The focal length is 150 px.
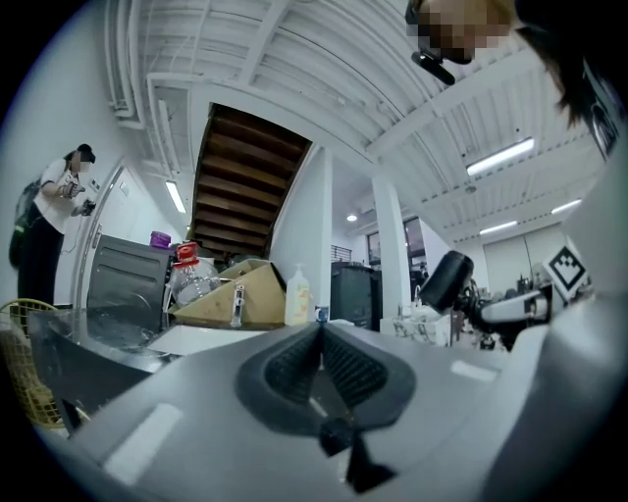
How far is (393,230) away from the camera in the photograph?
1600 mm

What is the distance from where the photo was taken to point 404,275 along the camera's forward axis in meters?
1.471

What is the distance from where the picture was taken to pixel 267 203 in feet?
6.612

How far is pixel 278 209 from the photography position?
2.156 metres

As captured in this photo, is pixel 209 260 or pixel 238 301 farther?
pixel 209 260

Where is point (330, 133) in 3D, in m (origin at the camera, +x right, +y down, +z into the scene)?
(0.139, -1.298, 1.385)

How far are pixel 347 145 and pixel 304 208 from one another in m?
0.926

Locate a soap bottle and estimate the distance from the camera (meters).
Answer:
[297,296], 0.673 meters

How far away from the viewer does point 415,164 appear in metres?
1.904

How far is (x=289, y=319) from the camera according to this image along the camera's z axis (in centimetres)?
64.0

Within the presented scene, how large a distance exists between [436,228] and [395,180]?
2.448 meters

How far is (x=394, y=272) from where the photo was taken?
149.6 cm

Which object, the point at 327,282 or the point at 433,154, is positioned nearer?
the point at 327,282

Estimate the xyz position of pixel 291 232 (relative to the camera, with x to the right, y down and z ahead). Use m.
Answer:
(-0.335, -0.233, 1.903)

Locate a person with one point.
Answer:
[49,226]

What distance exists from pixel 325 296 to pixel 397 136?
195.3 centimetres

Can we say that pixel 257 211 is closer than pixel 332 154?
No

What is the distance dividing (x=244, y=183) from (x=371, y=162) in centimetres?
174.1

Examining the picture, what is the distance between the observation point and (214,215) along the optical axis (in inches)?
75.91
